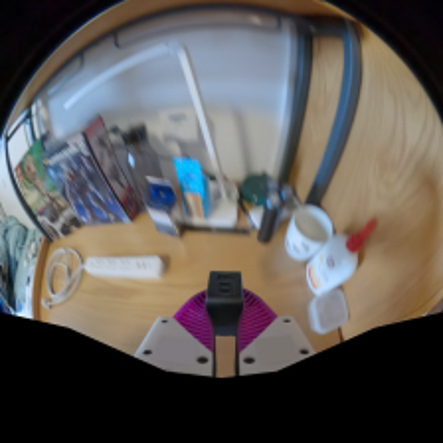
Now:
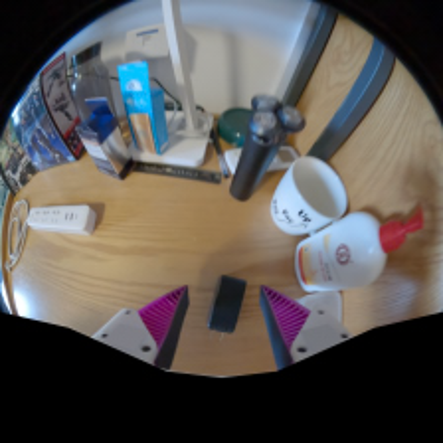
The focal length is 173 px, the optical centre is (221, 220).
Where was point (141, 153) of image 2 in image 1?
[192, 218]
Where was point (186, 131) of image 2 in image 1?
[222, 200]
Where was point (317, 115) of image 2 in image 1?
[308, 170]
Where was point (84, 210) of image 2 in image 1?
[156, 261]
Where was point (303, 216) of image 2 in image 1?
[305, 246]
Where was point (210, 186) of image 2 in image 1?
[243, 237]
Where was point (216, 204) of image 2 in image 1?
[250, 249]
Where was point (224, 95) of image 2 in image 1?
[239, 164]
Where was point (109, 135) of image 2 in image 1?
[172, 207]
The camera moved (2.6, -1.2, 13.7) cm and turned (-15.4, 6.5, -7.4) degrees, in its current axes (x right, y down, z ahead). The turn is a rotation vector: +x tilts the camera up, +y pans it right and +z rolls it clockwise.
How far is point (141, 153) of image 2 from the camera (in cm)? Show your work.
Match in image 1: (192, 218)
Lens distortion: too large to triangulate
Depth ~ 25.6 cm
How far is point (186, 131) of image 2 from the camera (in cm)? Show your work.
Match in image 1: (222, 200)
Lens distortion: too large to triangulate
Depth ~ 25.4 cm
